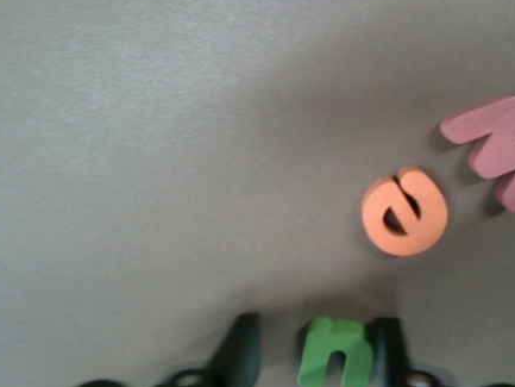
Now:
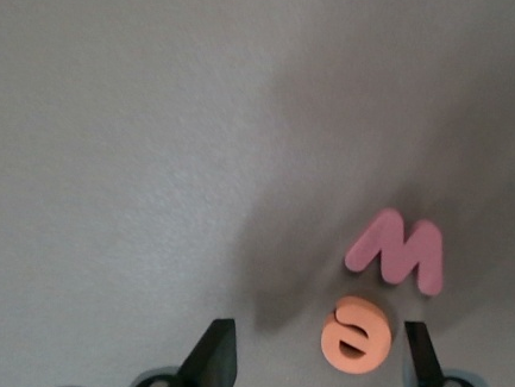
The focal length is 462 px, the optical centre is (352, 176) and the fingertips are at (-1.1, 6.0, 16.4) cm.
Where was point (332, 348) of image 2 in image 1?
[376, 213]
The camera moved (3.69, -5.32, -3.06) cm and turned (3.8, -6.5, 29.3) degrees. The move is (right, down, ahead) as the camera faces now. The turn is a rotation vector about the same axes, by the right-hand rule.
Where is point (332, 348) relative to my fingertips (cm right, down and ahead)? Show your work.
Match in image 1: (376, 213)
Lens distortion: small
Without the rotation = (376, 213) rotated by (-3.8, 6.5, -29.3) degrees = (450, 213)
Disparity in y = 213 − 348 = -135 px
Pixels from centre = 213 − 176 = 37 px
Depth = (focal length × move down − pixels from centre × move ahead) ÷ disparity = (462 × (-5.32) − 37 × (-3.06)) ÷ (-135) = (-2457.84 − (-113.22)) ÷ (-135) = -2344.62 ÷ (-135) = 17.4 cm
Right of the camera = (x − centre x) × depth ÷ focal length = (332 − 352) × 17.4 ÷ 462 = -0.8 cm
Down from the camera = (y − centre y) × depth ÷ focal length = (348 − 176) × 17.4 ÷ 462 = 6.5 cm
Offset = (right, down, depth) − fingertips = (-0.8, 6.5, 17.4) − (-1.1, 6.0, 16.4) = (0.3, 0.5, 1.0) cm
Between the fingers? maybe
